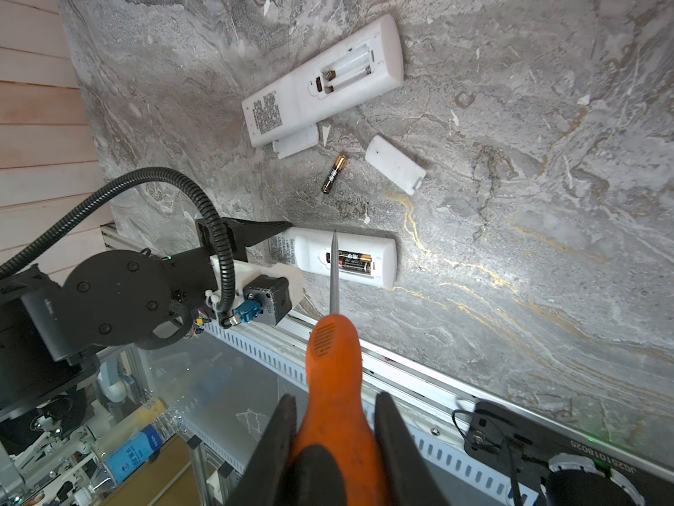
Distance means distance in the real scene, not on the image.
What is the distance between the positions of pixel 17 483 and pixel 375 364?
36.43 inches

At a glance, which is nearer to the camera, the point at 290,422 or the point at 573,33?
the point at 290,422

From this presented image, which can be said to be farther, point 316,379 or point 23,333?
point 23,333

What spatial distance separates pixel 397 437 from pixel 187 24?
451 mm

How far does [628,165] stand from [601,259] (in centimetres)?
6.3

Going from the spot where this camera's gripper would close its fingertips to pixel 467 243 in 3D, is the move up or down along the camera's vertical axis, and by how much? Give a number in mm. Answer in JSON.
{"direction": "up", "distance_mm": 57}

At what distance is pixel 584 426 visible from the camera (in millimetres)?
258

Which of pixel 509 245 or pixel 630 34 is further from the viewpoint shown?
pixel 509 245

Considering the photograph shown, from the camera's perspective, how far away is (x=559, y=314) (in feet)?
0.78

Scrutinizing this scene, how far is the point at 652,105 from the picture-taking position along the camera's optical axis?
0.581 feet

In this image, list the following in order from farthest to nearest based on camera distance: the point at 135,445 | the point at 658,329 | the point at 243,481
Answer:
1. the point at 135,445
2. the point at 658,329
3. the point at 243,481

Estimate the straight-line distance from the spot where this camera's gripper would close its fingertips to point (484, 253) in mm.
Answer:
212

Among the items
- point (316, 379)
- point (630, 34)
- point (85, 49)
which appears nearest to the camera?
point (316, 379)

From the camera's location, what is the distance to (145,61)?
0.40 meters

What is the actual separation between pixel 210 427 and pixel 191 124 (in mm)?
636

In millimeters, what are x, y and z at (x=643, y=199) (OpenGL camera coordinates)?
(204, 33, -193)

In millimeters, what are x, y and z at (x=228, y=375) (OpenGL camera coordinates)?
(-214, -225, -556)

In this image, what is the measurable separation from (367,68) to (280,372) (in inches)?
16.32

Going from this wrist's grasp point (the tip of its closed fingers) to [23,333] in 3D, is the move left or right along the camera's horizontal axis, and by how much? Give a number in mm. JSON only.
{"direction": "left", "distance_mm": 201}

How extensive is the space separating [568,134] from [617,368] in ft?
0.58

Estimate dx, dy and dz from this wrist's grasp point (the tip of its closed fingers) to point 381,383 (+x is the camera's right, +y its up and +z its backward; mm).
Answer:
(59, -105, -267)

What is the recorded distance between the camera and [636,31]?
171 mm

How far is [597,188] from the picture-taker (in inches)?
7.94

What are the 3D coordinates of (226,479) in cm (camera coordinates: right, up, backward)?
(-26.5, -50.8, -67.9)

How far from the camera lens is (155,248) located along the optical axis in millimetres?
557

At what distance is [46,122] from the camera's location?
54.7cm

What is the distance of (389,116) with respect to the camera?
0.838ft
